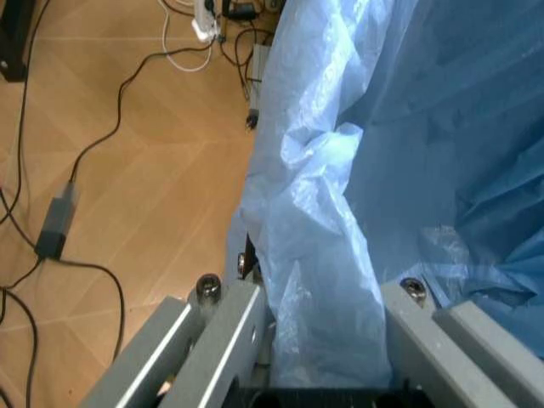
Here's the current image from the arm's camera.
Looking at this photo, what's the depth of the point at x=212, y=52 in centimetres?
110.0 cm

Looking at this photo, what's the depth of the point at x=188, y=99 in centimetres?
100.2 cm

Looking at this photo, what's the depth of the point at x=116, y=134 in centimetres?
90.8 cm

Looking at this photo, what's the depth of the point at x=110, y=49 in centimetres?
102.8 cm

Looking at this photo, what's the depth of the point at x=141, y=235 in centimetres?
80.7 cm

